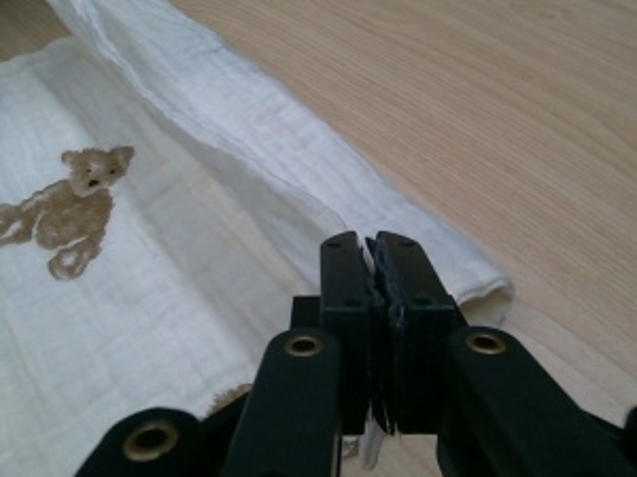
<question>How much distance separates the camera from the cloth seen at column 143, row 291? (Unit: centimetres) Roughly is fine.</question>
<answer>19 centimetres</answer>
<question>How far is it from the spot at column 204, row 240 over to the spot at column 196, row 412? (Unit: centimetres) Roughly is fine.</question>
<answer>7 centimetres</answer>
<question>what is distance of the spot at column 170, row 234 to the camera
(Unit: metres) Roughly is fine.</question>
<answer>0.20 metres</answer>
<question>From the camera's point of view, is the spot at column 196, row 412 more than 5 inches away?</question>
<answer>yes</answer>
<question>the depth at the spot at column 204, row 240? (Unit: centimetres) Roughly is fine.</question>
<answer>20 centimetres</answer>
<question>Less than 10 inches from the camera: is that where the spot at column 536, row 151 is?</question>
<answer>yes</answer>
